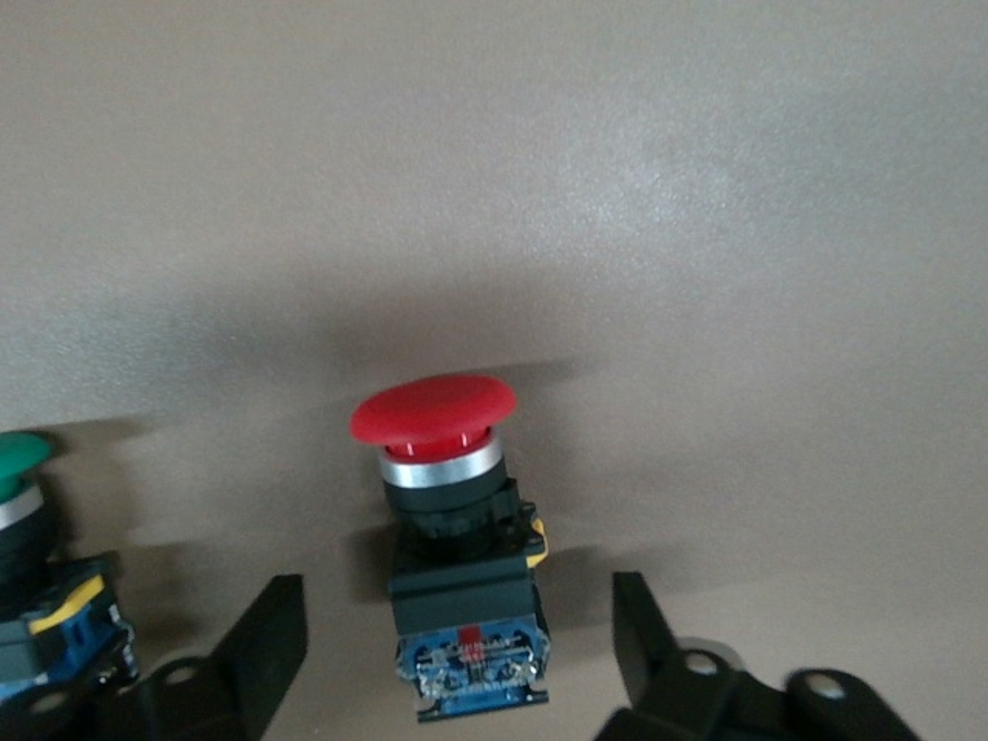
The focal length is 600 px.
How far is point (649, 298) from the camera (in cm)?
15.8
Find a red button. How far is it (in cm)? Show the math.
Pixel: (437, 417)
Edges: (350, 428), (513, 409)
Apparent size = √((513 - 350)² + (428 - 409)²) = 164 px
Actual size ≈ 3.9 cm
Depth = focal length · actual size / apparent size = 600 · 3.9 / 164 = 14.3 cm
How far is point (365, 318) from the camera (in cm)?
15.9
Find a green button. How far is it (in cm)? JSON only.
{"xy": [22, 451], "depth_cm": 15.2}
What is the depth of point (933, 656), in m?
0.176
